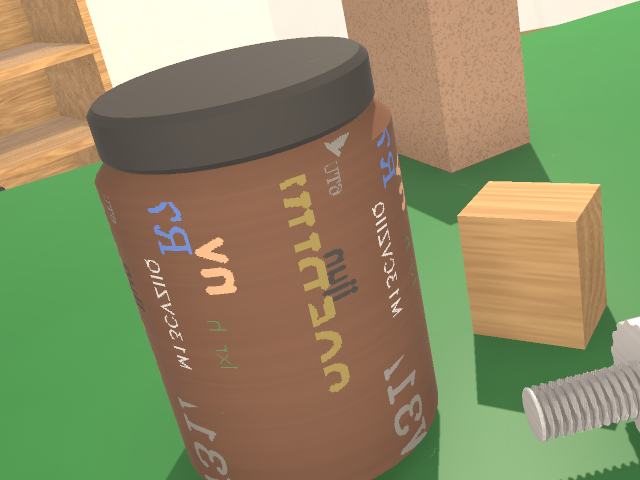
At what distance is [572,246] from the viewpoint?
25.4cm

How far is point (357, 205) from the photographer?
197mm

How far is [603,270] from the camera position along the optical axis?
0.284 m

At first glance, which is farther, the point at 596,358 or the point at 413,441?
the point at 596,358

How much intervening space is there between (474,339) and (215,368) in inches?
4.68

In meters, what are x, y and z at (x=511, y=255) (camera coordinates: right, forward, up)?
(0.067, 0.268, -0.005)

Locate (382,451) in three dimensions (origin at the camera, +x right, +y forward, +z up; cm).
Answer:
(1.8, 22.3, -6.1)

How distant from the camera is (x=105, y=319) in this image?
36.6 cm

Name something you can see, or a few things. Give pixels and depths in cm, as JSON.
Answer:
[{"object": "block", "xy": [535, 261], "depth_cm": 26.4}]

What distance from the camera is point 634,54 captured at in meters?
0.594

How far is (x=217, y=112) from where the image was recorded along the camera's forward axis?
0.588ft

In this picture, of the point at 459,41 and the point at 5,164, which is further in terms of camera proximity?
the point at 5,164

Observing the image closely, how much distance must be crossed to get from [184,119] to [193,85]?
30 mm

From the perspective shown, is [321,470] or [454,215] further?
[454,215]

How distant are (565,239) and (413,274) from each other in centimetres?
6.1

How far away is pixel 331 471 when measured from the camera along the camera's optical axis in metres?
0.219

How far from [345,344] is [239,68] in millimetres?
82

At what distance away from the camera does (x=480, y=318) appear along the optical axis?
0.288m
